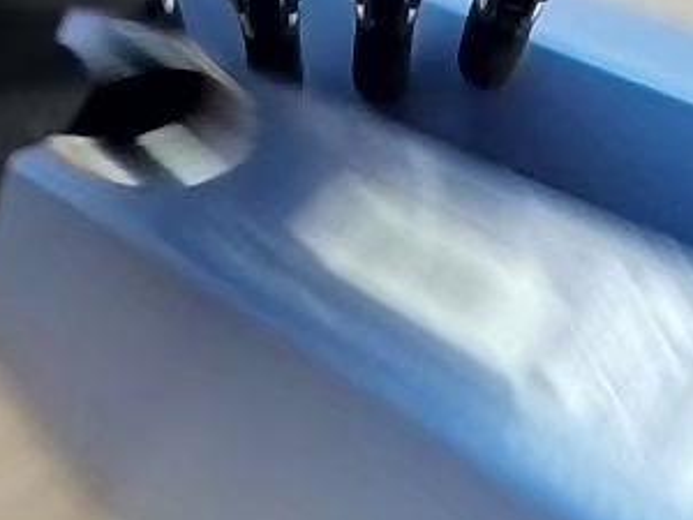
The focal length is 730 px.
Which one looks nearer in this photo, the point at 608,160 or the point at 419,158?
the point at 419,158

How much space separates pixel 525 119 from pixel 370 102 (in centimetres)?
4.1

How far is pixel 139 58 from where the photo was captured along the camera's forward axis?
13.0 centimetres

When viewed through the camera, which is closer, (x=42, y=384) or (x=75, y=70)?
(x=75, y=70)

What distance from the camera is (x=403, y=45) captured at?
179 mm

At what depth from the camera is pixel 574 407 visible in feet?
0.45

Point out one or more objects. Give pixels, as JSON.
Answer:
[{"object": "blue folder", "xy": [576, 410]}]

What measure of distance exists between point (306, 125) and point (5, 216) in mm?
73

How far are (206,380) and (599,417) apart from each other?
3.00 inches

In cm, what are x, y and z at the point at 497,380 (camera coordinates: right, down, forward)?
(2.7, 2.2, 13.8)

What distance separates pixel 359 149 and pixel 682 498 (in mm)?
83

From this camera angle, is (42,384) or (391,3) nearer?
(391,3)

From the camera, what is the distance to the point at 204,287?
145 millimetres

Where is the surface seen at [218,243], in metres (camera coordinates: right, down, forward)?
(-0.026, -0.003, 0.144)

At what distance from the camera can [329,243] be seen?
14.5cm

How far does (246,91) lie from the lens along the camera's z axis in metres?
0.16

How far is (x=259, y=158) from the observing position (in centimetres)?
15.5

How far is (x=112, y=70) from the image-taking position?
12.9 centimetres
